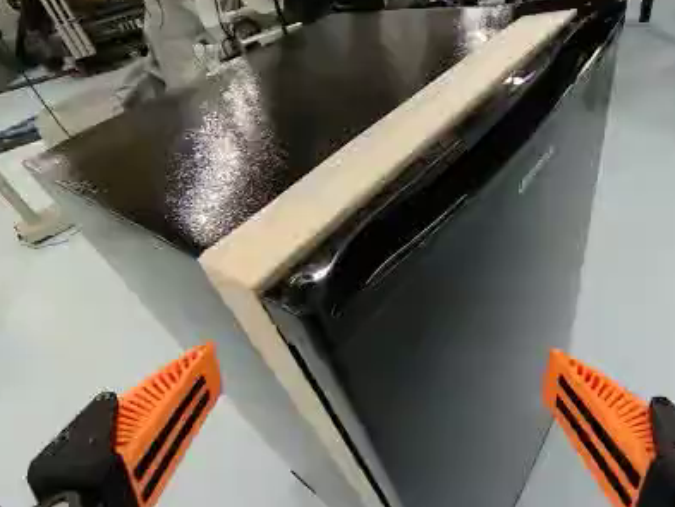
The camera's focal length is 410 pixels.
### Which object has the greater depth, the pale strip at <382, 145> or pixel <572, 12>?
pixel <572, 12>

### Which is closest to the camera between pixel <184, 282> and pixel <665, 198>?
pixel <184, 282>

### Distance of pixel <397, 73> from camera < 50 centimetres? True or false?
True

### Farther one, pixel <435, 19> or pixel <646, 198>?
pixel <646, 198>

